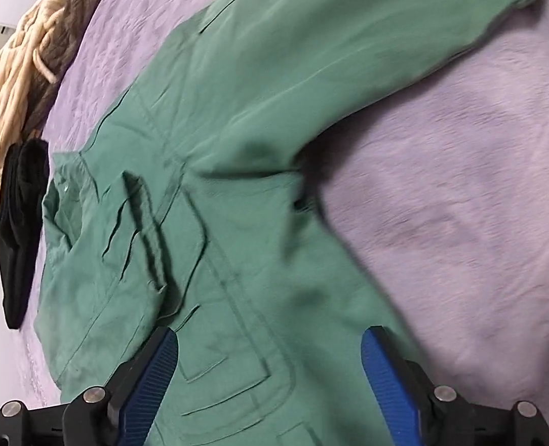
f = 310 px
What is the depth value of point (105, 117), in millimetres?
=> 331 mm
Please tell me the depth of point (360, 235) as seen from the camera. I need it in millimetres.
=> 158 mm
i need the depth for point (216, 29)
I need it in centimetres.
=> 23.1 cm
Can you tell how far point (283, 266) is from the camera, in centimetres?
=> 17.2 cm
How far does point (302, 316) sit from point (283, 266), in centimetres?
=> 3.0 cm
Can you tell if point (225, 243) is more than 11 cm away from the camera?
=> yes
